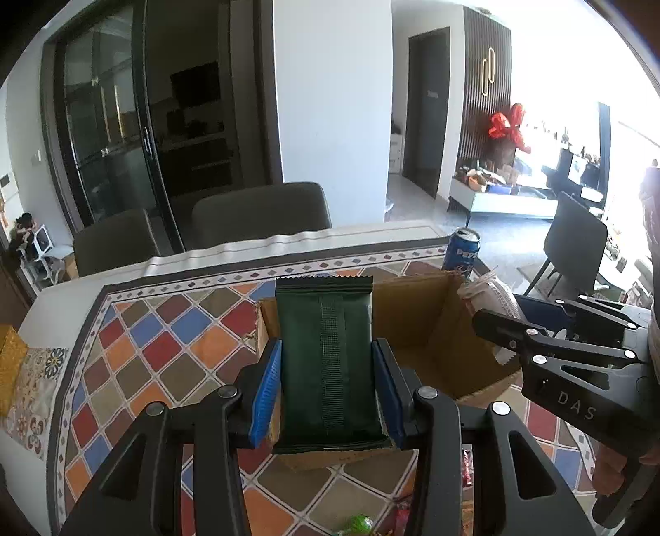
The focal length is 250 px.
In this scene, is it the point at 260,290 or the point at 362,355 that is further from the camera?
the point at 260,290

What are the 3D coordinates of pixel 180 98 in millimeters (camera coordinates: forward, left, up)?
(2215, 1879, 2331)

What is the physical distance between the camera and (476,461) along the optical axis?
5.6 centimetres

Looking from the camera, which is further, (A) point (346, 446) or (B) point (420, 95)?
(B) point (420, 95)

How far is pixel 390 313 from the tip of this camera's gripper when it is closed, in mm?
177

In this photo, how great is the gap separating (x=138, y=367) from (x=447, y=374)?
0.498 metres

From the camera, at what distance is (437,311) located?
1.015 feet

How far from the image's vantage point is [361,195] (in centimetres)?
142.8

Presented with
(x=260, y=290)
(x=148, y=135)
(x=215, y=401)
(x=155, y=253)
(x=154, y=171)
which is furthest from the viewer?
(x=154, y=171)

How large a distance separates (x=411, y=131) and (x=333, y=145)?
243.6cm

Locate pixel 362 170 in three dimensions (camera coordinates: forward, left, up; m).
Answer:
(1.324, -0.201, 0.621)

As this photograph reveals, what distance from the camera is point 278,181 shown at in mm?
1266

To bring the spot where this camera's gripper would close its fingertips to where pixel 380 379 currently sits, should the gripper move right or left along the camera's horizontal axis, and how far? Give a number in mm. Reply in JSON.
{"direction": "right", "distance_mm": 22}

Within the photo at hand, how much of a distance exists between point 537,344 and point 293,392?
0.119 metres

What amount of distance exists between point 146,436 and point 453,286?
31.2cm

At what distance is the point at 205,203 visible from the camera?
59.6cm

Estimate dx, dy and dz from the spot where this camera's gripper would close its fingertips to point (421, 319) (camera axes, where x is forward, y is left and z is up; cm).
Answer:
(18.3, -12.4, -1.7)

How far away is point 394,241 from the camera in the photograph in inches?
23.90

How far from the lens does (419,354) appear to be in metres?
0.350

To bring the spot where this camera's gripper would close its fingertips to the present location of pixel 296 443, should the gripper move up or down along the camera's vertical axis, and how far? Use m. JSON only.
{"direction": "down", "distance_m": 0.037}

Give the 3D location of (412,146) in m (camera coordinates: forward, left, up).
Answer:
(3.032, -1.183, 1.860)

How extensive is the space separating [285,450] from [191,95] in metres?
3.661

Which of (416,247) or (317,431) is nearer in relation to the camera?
(317,431)

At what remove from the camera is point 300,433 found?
0.319ft

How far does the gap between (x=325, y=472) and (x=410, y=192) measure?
3.075m

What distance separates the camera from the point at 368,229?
2.159 feet

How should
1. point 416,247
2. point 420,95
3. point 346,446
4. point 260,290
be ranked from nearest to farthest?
point 346,446
point 260,290
point 416,247
point 420,95
